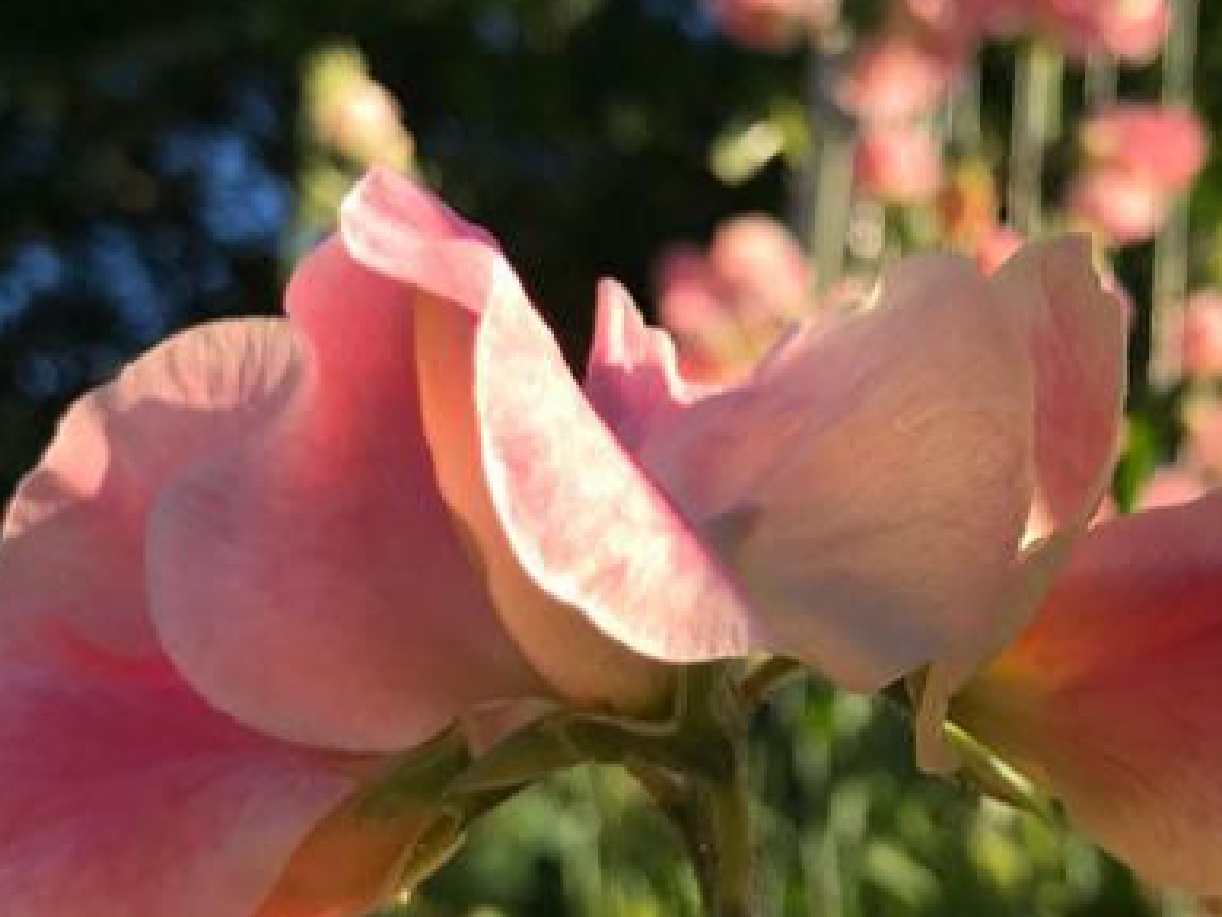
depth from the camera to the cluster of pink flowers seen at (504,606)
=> It's roughly 24.7cm from the lens.
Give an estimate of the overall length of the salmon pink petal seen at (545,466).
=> About 3.7cm.
